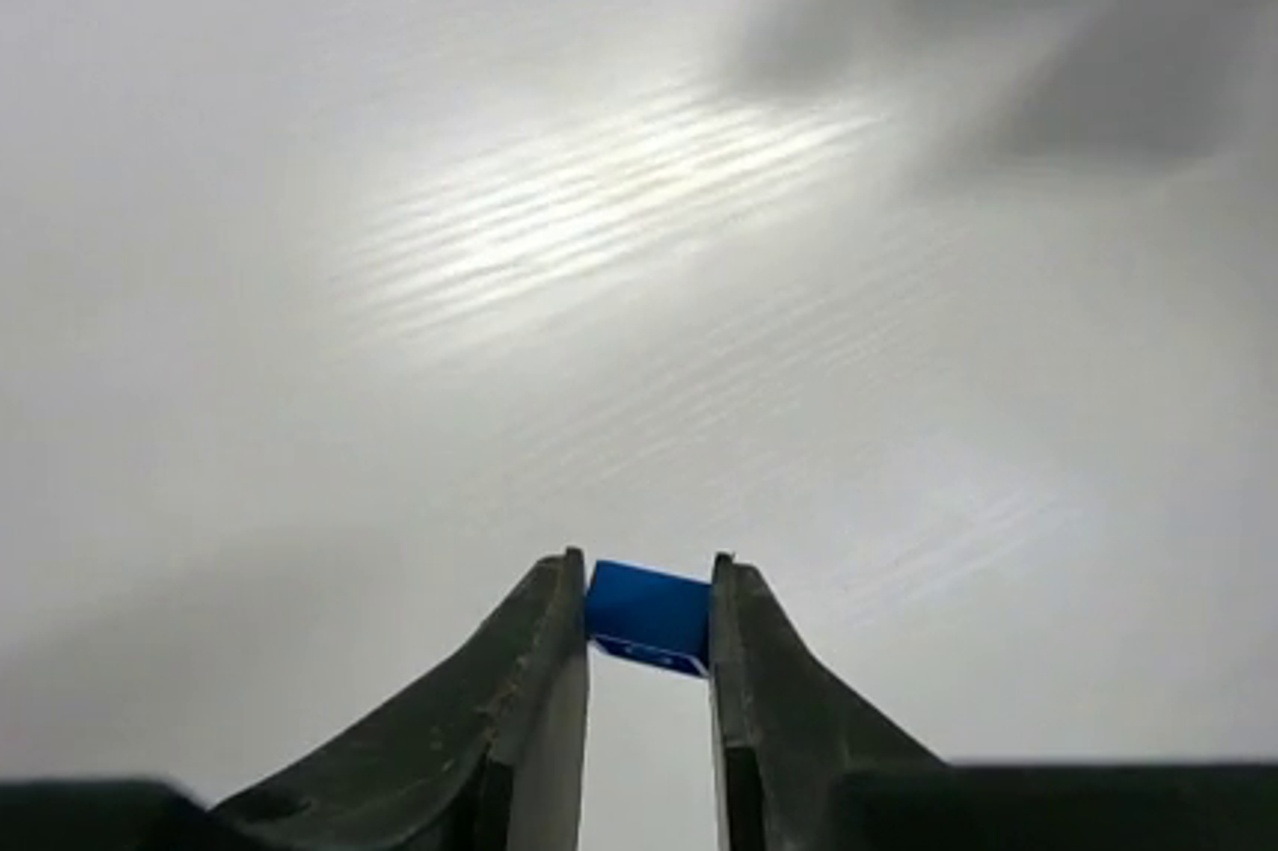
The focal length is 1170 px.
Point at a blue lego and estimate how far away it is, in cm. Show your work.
Pixel: (647, 618)
Endpoints: (639, 664), (659, 574)
Size in the image = sqrt((659 - 639)^2 + (664 - 574)^2) = 92 px
True size: about 1.1 cm
Distance = focal length * true size / size in the image = 1170 * 1.1 / 92 = 14.0 cm
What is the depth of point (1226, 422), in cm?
39.1
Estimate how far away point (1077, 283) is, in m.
0.366
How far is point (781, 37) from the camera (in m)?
0.325
